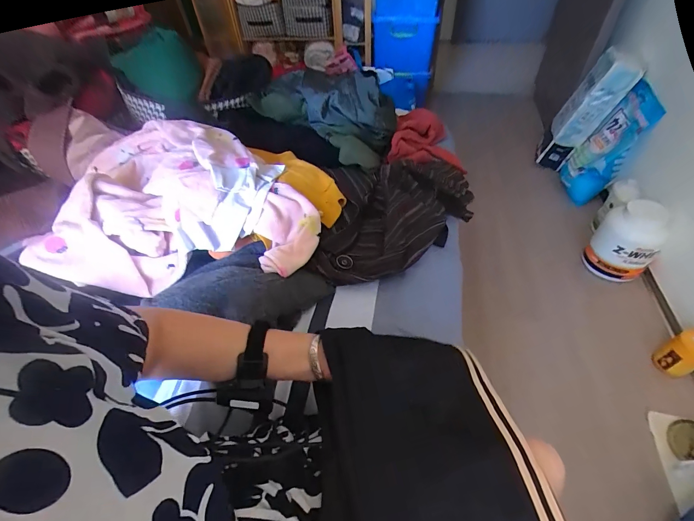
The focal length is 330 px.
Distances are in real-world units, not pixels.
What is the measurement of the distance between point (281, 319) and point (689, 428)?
1135mm

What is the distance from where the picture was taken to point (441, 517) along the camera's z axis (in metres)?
0.35

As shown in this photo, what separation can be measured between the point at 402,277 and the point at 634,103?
149.1 cm

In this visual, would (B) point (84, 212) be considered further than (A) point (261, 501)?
Yes

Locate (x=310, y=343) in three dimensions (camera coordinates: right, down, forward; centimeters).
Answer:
(-4.7, 10.7, 42.3)

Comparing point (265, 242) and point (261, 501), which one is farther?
point (265, 242)

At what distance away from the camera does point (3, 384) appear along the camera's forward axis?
15.7 centimetres

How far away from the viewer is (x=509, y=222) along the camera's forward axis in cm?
151.5

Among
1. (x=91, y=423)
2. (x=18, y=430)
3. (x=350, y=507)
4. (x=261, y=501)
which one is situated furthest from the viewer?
(x=350, y=507)

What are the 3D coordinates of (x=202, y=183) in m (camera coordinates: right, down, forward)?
(-0.260, -0.140, 0.594)

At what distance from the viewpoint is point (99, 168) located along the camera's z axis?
0.74 meters

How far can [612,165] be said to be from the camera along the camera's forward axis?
137.6 centimetres

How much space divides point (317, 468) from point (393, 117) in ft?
2.55

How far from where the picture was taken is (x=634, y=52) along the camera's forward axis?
1334 millimetres

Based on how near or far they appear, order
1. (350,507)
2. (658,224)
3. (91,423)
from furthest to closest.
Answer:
1. (658,224)
2. (350,507)
3. (91,423)

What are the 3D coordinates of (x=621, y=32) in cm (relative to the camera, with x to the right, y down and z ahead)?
(114.0, -94.7, 136.9)

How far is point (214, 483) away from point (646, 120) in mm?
1740

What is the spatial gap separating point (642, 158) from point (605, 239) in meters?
0.44

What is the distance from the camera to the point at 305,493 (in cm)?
35.7

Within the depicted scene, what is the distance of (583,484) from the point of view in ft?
3.10

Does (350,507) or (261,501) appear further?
(350,507)

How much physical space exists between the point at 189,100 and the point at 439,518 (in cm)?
106.0

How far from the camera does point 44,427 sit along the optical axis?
0.16 metres
